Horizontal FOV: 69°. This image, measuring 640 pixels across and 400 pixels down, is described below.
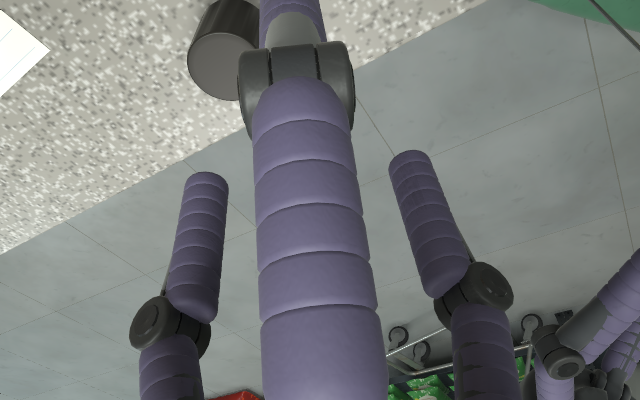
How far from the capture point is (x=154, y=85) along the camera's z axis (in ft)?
0.90

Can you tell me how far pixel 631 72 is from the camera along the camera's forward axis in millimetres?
1285

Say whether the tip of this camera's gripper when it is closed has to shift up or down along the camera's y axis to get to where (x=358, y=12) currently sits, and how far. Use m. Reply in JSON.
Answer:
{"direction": "up", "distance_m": 0.083}

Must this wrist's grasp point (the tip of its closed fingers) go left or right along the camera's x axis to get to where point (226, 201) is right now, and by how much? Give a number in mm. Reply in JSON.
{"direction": "left", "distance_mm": 25}

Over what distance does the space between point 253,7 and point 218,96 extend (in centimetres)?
4.8

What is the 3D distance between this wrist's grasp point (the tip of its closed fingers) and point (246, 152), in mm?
1401

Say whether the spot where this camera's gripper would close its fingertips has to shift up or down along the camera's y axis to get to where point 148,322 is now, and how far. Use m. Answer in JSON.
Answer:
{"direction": "down", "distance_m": 0.044}

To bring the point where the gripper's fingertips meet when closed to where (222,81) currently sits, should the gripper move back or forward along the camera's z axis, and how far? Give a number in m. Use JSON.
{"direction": "forward", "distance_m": 0.099}

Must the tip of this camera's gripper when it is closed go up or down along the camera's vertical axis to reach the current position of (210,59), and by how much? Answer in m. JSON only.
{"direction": "up", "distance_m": 0.052}

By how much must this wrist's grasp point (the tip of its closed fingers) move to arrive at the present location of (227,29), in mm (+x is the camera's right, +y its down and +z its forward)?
(-38, -64, 83)

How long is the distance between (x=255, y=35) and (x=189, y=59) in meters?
0.03

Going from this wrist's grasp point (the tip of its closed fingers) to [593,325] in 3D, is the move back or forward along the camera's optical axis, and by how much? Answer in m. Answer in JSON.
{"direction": "forward", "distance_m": 0.033}

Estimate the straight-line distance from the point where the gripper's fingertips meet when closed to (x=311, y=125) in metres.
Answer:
0.07

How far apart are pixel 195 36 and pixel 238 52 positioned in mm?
21

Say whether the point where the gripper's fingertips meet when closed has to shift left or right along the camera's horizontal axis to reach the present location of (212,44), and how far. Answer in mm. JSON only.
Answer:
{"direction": "left", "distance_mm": 46}

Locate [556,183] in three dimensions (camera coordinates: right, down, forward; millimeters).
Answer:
(804, -56, 1594)

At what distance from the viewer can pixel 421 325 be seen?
2.31 metres

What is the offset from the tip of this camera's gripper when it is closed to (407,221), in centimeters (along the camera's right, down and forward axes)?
(2.9, 2.0, 0.2)

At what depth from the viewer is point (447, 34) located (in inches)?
47.65

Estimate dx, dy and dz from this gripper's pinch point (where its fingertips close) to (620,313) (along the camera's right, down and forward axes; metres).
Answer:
(0.107, 0.053, 0.028)
